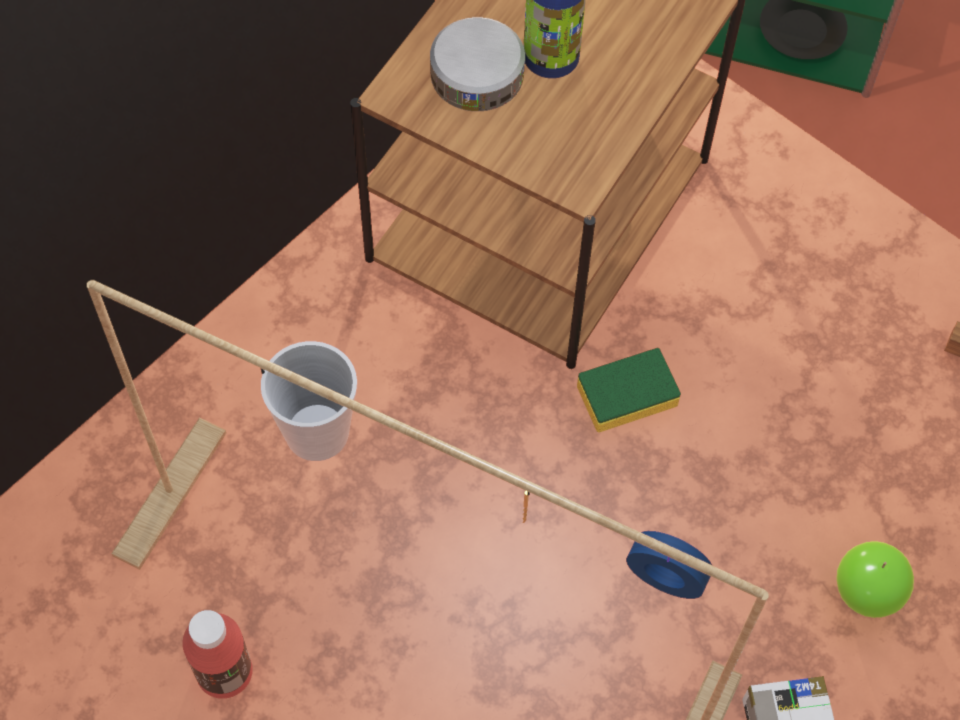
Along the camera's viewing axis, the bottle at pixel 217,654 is 4.7 feet out.
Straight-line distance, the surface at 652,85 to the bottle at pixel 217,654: 2.1 feet.
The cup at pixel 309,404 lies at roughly 4.4 feet from the camera.
